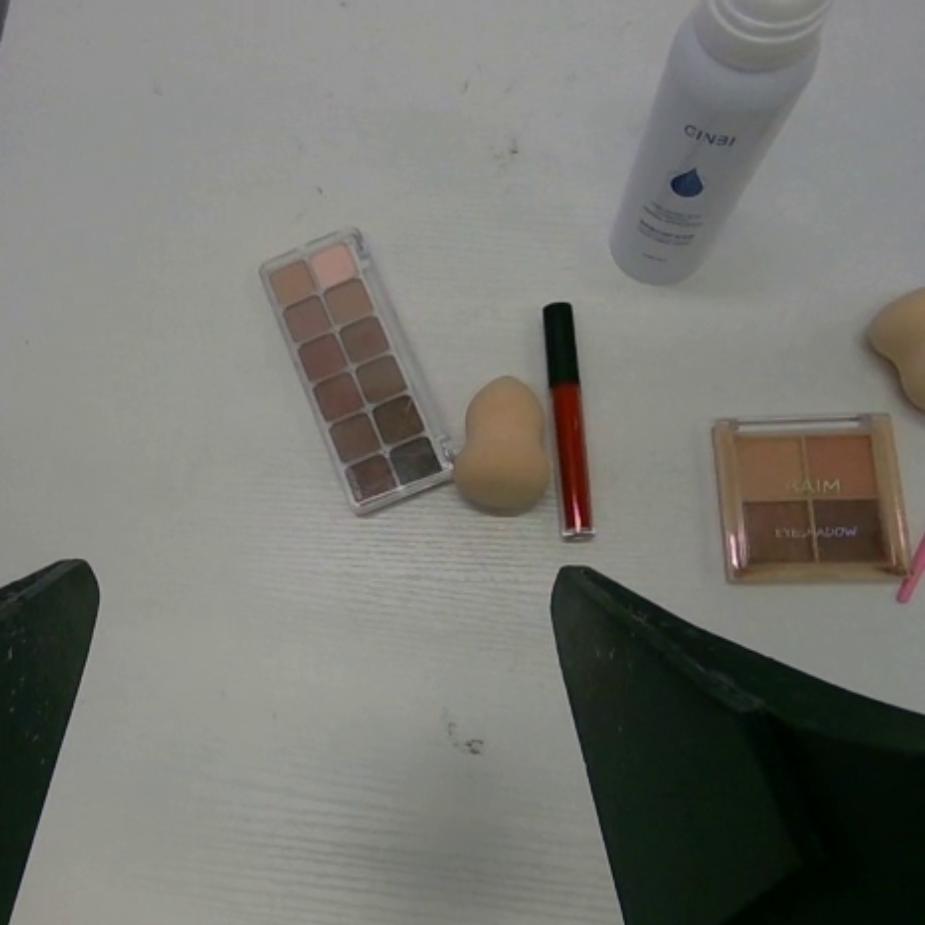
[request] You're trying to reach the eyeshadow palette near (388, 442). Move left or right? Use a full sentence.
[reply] Horizontally, the eyeshadow palette near (388, 442) is offset from the gripper to the right.
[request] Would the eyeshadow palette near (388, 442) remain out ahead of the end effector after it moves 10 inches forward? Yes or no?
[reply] no
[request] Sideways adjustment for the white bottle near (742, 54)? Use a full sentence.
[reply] The off-center distance of the white bottle from the gripper centerline is 4.5 inches to the right.
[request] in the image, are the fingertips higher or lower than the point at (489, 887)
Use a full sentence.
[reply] The fingertips are higher in the image.
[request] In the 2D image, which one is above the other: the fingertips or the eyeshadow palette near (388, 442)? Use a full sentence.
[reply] In the 2D image, the eyeshadow palette near (388, 442) is above the fingertips.
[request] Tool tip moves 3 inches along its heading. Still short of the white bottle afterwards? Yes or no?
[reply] yes
